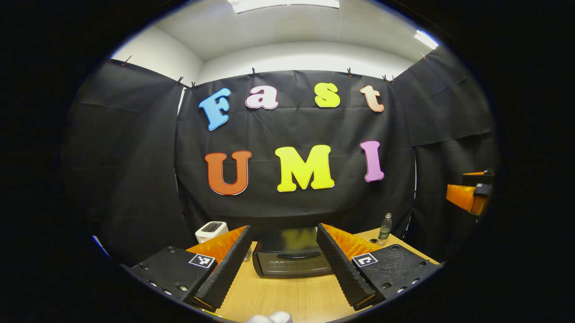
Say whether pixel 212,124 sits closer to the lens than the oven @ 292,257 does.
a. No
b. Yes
a.

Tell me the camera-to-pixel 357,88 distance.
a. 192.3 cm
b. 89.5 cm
b.

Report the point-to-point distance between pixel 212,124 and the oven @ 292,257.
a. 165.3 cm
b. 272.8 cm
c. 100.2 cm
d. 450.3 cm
c.

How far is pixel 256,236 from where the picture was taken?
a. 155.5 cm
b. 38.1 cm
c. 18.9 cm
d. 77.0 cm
d.

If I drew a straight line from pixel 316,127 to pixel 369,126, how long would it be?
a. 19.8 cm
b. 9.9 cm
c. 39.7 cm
c.

